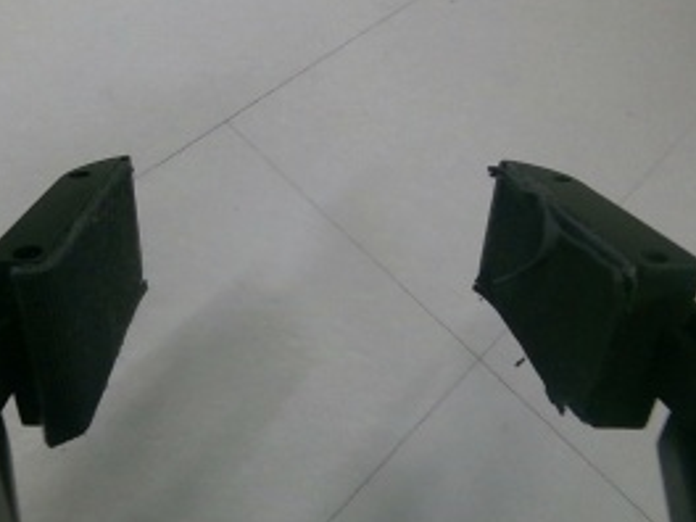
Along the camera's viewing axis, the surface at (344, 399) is 13.0cm out.
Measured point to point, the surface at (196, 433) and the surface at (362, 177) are 8.0cm apart.
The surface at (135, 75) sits 16.1cm from the camera.
